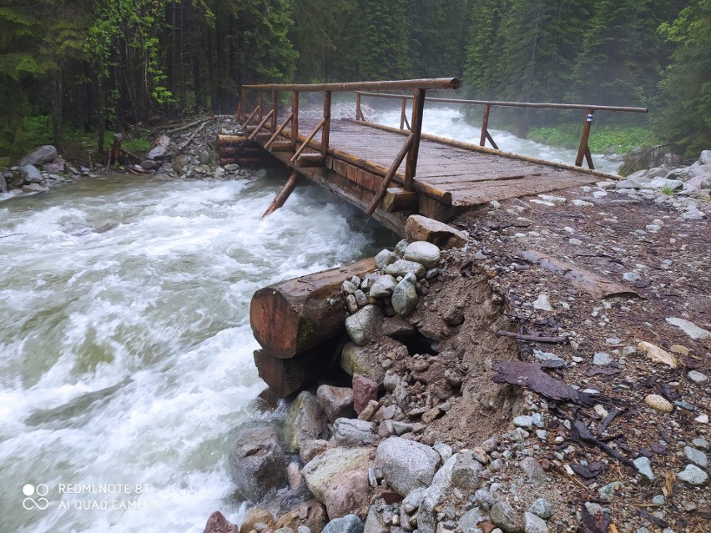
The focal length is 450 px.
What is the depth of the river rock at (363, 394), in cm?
345.7
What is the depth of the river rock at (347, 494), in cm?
251.8
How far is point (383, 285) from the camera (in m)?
3.866
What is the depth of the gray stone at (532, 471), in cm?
199.8
